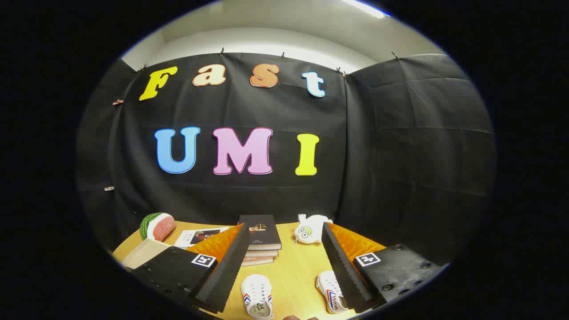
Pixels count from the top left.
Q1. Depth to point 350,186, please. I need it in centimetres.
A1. 102.5 centimetres.

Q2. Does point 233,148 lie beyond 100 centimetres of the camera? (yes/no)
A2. No.

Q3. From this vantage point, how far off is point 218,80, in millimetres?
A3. 732 millimetres.

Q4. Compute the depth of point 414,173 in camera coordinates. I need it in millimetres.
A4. 571 millimetres.

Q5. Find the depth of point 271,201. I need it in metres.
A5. 0.925 metres.

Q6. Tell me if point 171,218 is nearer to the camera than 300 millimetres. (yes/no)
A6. No.

